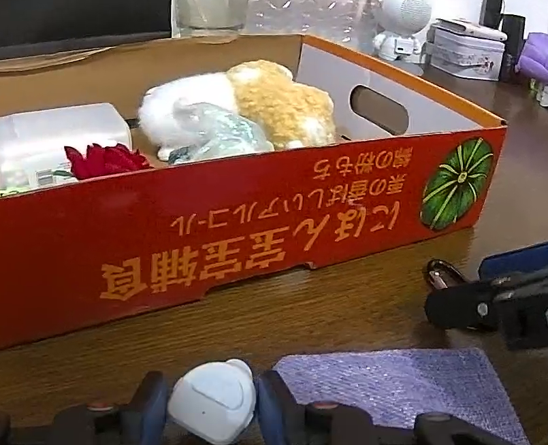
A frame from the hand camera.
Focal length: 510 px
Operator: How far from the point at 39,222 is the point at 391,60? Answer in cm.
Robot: ~62.0 cm.
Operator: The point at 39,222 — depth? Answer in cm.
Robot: ~16.5 cm.
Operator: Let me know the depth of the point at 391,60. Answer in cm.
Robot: ~68.4 cm.
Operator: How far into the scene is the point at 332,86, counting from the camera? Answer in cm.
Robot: ~42.3 cm.
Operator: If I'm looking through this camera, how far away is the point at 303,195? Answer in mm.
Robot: ~222 mm.
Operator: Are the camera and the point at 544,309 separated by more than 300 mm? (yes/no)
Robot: No.
